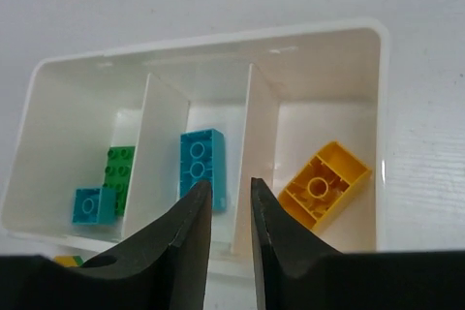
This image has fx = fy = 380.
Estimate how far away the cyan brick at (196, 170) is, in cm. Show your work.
Real size ≈ 3.8 cm
Opposite edges: (179, 170), (226, 170)
Size in the image = 226 - 179 = 47 px
Depth = focal length × real size / size in the image = 380 × 3.8 / 47 = 30.7 cm
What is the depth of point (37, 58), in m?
0.46
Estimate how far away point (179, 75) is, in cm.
29.6
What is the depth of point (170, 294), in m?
0.08
